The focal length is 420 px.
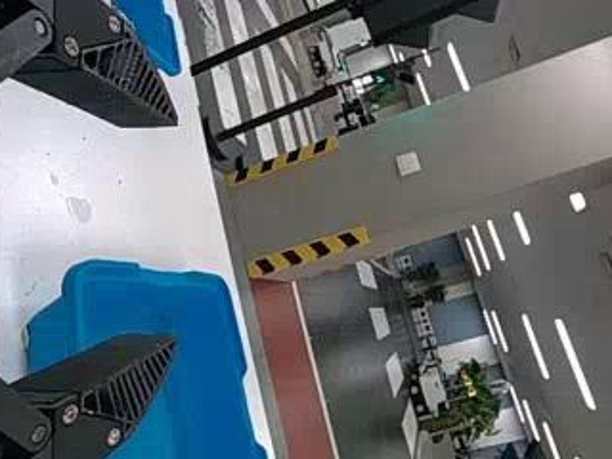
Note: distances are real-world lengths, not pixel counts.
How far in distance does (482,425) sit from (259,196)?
8025 millimetres

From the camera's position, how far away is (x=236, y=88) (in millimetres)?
3754

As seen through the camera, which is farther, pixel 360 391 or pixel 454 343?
pixel 454 343

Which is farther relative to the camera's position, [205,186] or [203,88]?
[203,88]

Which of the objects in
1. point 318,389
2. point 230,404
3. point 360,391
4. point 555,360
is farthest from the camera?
point 555,360

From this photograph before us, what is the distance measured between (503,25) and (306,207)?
3381 millimetres

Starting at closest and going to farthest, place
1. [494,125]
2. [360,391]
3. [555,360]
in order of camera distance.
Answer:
[494,125] < [360,391] < [555,360]

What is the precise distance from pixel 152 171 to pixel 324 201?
6.723ft

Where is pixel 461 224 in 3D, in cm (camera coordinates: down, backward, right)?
(-3.3, -285.7, 109.2)

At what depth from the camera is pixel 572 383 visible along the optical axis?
6148 millimetres

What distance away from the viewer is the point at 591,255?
4.000 metres

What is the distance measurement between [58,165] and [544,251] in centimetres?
607.6

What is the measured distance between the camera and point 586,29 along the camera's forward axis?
113.99 inches

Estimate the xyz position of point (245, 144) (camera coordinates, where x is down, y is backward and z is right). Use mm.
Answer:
(-713, -3496, -500)

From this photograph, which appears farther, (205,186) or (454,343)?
(454,343)

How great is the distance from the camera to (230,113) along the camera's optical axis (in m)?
3.391

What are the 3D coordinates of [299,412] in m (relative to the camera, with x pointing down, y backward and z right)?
(1.243, -2.823, -0.043)

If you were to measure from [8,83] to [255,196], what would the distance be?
2.367 m

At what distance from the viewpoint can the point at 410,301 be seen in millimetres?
10440

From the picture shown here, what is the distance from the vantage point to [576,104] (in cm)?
224.7

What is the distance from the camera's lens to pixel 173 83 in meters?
0.735

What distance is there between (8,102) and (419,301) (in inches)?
417.42

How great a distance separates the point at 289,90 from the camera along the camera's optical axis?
6113 millimetres
